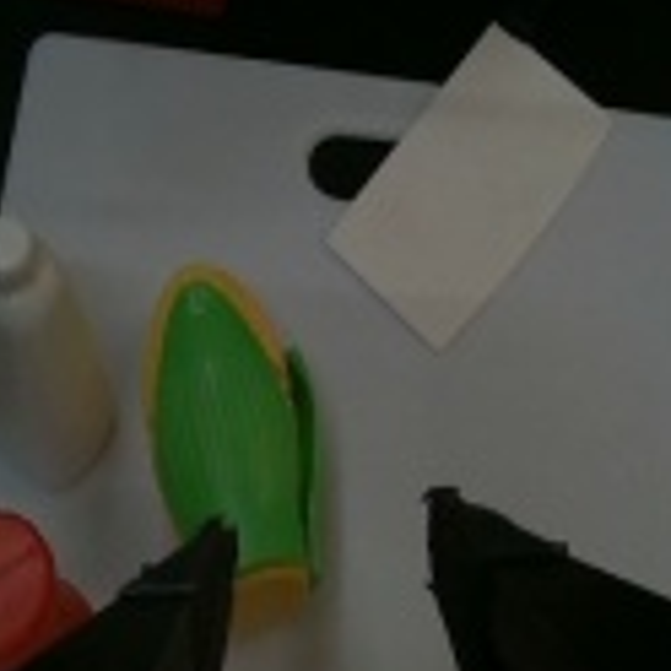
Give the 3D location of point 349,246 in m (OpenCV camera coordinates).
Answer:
(0.004, -0.020, 0.266)

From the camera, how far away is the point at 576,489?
245mm

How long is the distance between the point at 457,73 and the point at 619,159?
6.0 centimetres

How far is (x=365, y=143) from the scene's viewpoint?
28.3 cm

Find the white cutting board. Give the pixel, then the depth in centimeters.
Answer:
(652,419), 25.7 centimeters

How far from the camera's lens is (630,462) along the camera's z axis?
0.822ft

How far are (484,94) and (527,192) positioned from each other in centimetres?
3.2

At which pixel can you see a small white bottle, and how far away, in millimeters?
(8, 316), 187 millimeters

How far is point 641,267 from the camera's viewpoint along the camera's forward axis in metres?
0.278

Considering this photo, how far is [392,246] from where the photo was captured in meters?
0.268

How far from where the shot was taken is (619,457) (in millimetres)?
251

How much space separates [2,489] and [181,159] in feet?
0.315

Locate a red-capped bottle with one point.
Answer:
[8, 587]

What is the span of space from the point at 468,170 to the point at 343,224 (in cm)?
4.6

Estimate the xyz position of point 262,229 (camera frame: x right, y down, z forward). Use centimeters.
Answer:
(-2.3, -2.4, 26.5)

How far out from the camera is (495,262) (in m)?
0.271

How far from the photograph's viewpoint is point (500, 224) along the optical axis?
0.909ft
